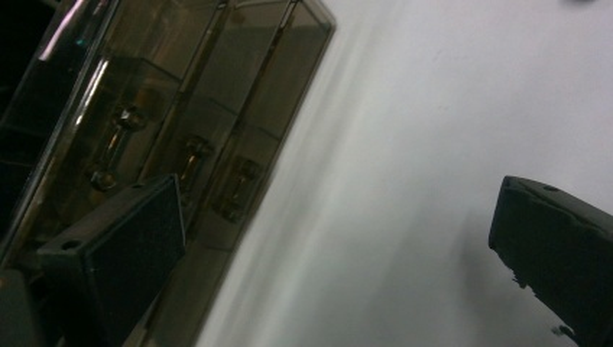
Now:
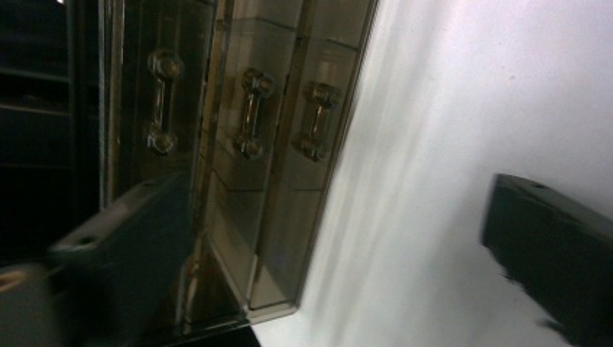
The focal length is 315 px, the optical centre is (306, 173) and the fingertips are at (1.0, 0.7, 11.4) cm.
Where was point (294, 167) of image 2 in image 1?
[209, 227]
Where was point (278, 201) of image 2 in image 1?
[187, 258]
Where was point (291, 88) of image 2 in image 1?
[222, 159]
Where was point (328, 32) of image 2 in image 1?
[260, 122]
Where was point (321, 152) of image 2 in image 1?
[238, 215]
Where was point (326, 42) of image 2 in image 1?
[257, 129]
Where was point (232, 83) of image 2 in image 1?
[177, 145]
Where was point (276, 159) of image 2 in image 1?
[197, 217]
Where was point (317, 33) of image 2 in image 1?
[252, 122]
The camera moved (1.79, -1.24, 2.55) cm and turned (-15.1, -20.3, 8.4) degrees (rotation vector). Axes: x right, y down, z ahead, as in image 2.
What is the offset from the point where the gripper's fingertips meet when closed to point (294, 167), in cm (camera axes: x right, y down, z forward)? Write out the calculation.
Match in image 1: (209, 227)
Lens distortion: small
Corrected for the turn = (209, 227) rotated by (15.1, 20.3, -8.4) degrees = (327, 147)
Parallax in x = 327 - 294 = 33 px
Pixels from centre = 327 - 306 = 21 px
Depth = (focal length * move right - pixels from centre * move ahead) / parallax = (315 * 1.79 - 21 * 2.55) / 33 = (563.85 - 53.55) / 33 = 510.3 / 33 = 15.5 cm
Right of the camera = (x - centre x) * depth / focal length = (294 - 306) * 15.5 / 315 = -0.6 cm
Down from the camera = (y - centre y) * depth / focal length = (167 - 173) * 15.5 / 315 = -0.3 cm
Offset = (right, down, depth) - fingertips = (-0.6, -0.3, 15.5) - (1.0, 0.7, 11.4) = (-1.6, -1.0, 4.1) cm
Between the fingers? no
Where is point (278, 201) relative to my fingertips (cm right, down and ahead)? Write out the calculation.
Match in image 1: (187, 258)
Lens distortion: small
Corrected for the turn = (187, 258) rotated by (15.1, 20.3, -8.4) degrees = (312, 177)
Parallax in x = 312 - 278 = 34 px
Pixels from centre = 312 - 306 = 6 px
Depth = (focal length * move right - pixels from centre * move ahead) / parallax = (315 * 1.79 - 6 * 2.55) / 34 = (563.85 - 15.3) / 34 = 548.55 / 34 = 16.1 cm
Right of the camera = (x - centre x) * depth / focal length = (278 - 306) * 16.1 / 315 = -1.4 cm
Down from the camera = (y - centre y) * depth / focal length = (201 - 173) * 16.1 / 315 = 1.4 cm
Offset = (right, down, depth) - fingertips = (-1.4, 1.4, 16.1) - (1.0, 0.7, 11.4) = (-2.4, 0.7, 4.7) cm
Between the fingers? no
